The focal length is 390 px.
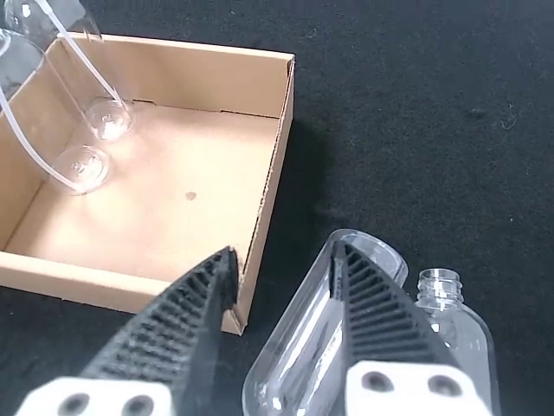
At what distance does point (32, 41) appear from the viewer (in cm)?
20.1

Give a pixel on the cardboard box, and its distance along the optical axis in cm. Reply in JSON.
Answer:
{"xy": [173, 217], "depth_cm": 23.0}

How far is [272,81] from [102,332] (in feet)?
0.546

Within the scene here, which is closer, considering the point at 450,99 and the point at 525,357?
the point at 525,357

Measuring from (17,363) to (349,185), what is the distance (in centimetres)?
20.1

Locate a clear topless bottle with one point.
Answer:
(299, 356)

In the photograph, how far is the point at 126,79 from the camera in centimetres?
25.7

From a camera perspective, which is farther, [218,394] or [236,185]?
[236,185]

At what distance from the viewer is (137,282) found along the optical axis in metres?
0.156

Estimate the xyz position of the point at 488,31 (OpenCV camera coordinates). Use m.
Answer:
(0.166, -0.132, 0.302)

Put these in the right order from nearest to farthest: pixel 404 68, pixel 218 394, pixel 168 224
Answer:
pixel 218 394 < pixel 168 224 < pixel 404 68

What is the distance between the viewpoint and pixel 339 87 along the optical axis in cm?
28.2

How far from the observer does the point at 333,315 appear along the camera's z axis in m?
0.188

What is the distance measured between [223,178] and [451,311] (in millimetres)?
142

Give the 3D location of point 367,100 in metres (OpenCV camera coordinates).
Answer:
(0.067, -0.073, 0.275)

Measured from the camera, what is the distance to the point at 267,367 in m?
0.179

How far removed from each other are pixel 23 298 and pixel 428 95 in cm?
27.9

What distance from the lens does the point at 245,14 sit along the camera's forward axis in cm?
32.6

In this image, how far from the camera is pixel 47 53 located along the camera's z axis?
221 millimetres
